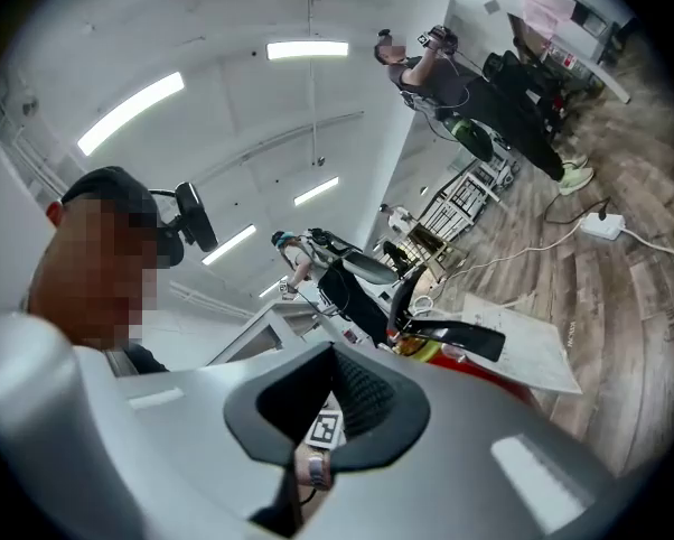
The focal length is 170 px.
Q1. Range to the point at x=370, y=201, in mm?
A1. 5049

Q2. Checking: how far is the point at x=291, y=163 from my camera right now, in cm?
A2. 324.8

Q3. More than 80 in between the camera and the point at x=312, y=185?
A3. yes

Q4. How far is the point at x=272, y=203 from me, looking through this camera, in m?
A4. 3.835

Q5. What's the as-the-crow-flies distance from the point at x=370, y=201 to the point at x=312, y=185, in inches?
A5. 74.6

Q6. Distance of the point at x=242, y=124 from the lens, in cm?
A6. 187.7

